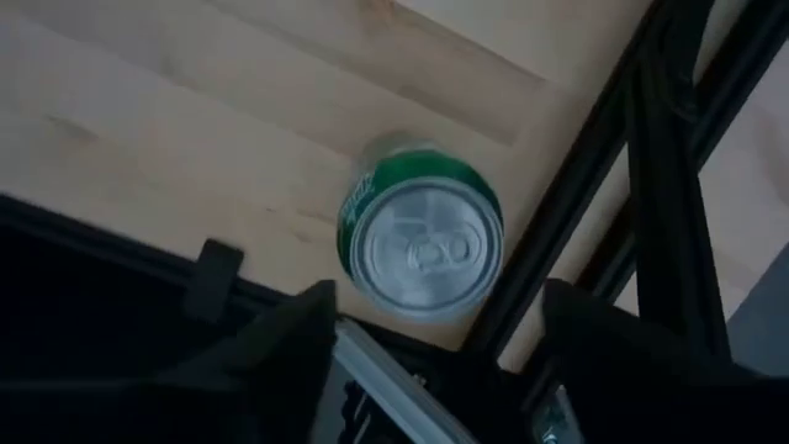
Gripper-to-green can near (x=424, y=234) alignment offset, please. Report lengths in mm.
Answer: Left 2mm; up 3mm.
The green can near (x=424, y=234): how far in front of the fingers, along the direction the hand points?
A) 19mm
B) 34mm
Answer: B
